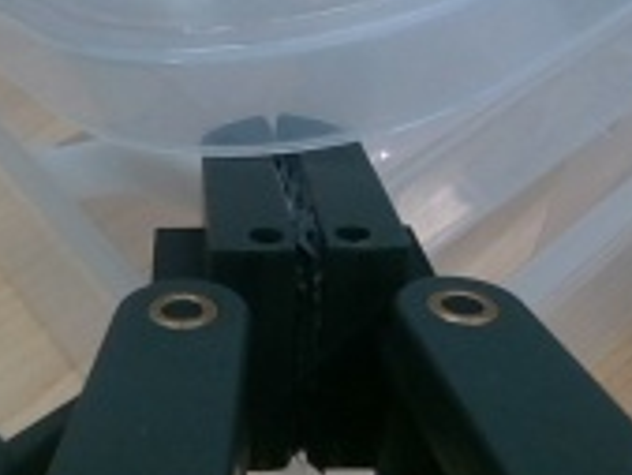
[request] Which is nearest the camera out of the point at (233, 263) and the point at (117, 398)?
[reply] point at (117, 398)
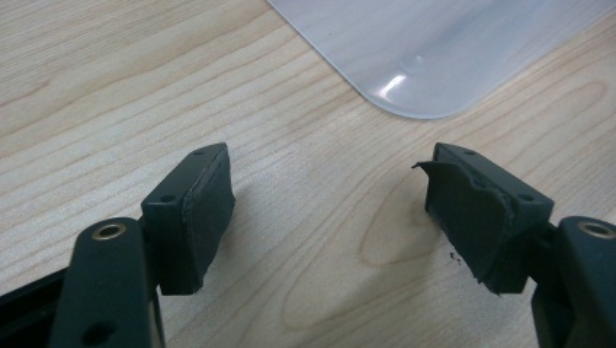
[request] Which is nearest the camera out of the point at (150, 32) and the point at (26, 138)?
[reply] point at (26, 138)
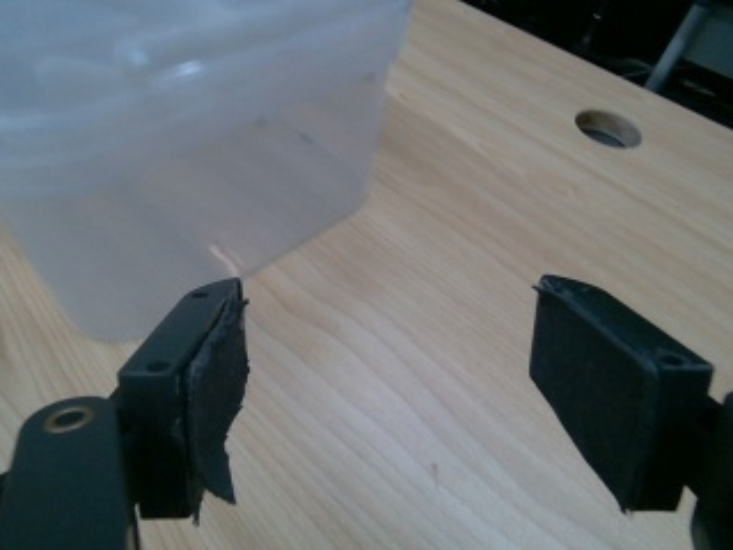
[request] Which is nearest the camera out of the point at (633, 92) and the point at (200, 255)?
[reply] point at (200, 255)
